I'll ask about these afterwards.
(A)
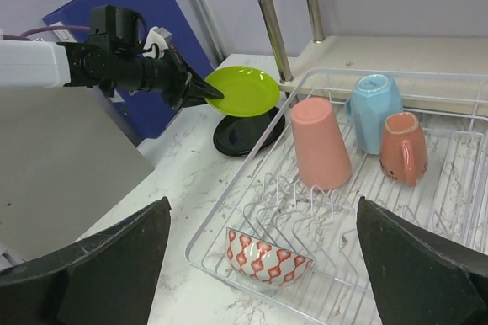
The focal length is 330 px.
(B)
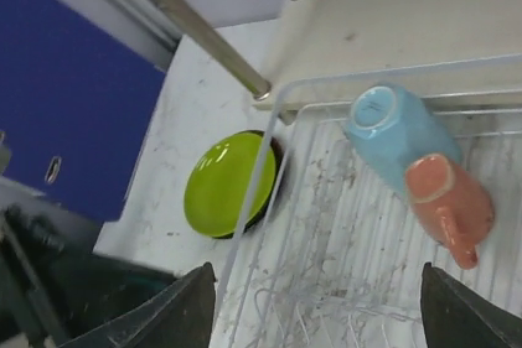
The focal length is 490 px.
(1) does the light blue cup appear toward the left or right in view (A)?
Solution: right
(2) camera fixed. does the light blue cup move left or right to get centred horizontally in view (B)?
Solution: left
